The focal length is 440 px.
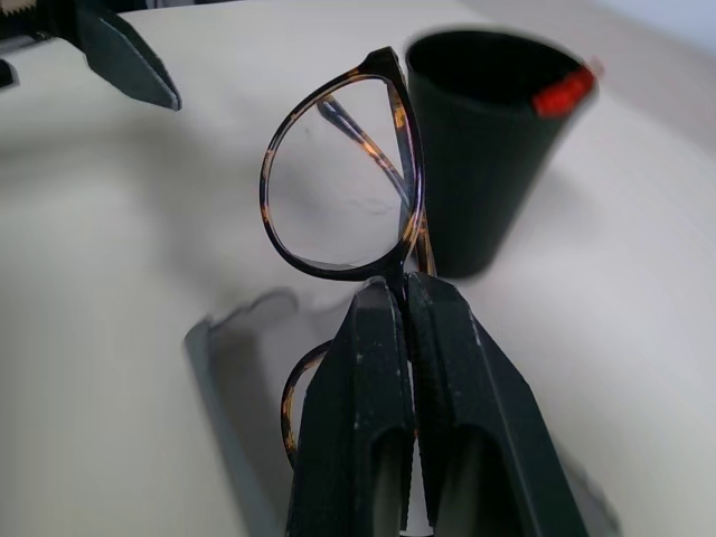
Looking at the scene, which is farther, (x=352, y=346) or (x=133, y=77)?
(x=133, y=77)

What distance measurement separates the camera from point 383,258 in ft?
0.346

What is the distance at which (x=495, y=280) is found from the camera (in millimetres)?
256

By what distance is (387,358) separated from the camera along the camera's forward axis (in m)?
0.066

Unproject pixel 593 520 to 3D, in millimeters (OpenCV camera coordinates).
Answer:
(92, 97, 169)

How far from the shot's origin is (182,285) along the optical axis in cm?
24.6

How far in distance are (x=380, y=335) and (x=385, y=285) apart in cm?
2.1

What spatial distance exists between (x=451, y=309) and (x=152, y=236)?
0.793 feet

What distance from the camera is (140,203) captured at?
28.9 centimetres

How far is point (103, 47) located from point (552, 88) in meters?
0.194

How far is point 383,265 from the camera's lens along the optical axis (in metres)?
0.102

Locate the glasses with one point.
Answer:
(341, 190)

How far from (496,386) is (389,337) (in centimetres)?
1.7

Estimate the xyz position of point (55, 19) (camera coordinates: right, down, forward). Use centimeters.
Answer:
(-12.4, -10.3, 18.2)

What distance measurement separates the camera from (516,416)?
6.0cm

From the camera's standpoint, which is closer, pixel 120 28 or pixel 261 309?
pixel 120 28

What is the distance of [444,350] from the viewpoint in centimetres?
6.6

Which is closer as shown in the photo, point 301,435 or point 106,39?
point 301,435
